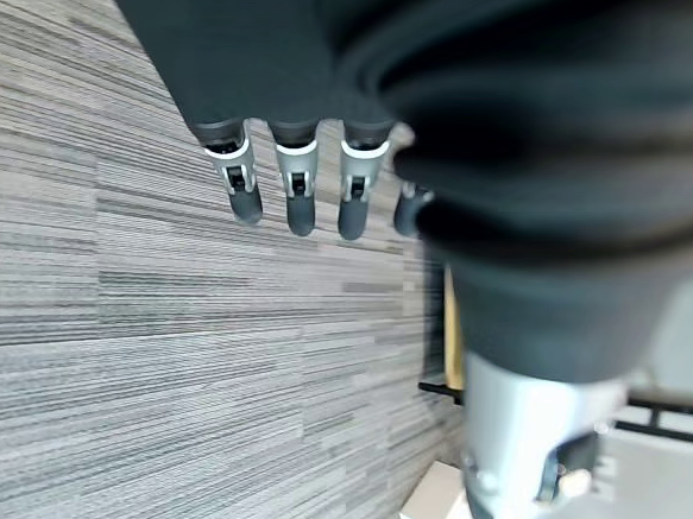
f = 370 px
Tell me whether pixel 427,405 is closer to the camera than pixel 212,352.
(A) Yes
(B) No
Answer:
(B) No
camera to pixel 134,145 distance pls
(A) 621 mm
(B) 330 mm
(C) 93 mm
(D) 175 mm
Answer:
(A) 621 mm
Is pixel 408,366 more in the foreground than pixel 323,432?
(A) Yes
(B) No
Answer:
(B) No
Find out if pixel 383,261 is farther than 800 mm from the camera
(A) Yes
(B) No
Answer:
(A) Yes
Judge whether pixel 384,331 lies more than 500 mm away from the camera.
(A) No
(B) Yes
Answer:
(B) Yes
